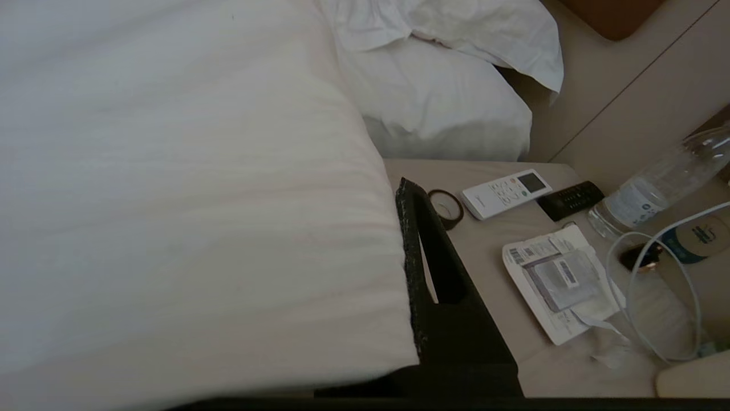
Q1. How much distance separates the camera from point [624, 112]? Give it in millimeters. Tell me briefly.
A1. From where the picture was taken, point [624, 112] is about 684 mm away.

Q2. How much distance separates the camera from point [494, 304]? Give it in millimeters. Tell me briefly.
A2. From where the picture was taken, point [494, 304] is about 440 mm away.

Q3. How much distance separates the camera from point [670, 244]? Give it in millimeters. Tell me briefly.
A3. From where the picture was taken, point [670, 244] is about 605 mm away.

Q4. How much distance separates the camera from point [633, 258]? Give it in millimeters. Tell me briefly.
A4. From where the picture was taken, point [633, 258] is about 600 mm away.

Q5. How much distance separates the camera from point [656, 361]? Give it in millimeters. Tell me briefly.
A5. From where the picture was taken, point [656, 361] is about 491 mm away.

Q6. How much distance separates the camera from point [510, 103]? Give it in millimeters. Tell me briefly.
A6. From where the picture was taken, point [510, 103] is about 654 mm away.

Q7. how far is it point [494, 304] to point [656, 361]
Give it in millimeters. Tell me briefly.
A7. A string stretched from point [494, 304] to point [656, 361] would measure 260 mm.

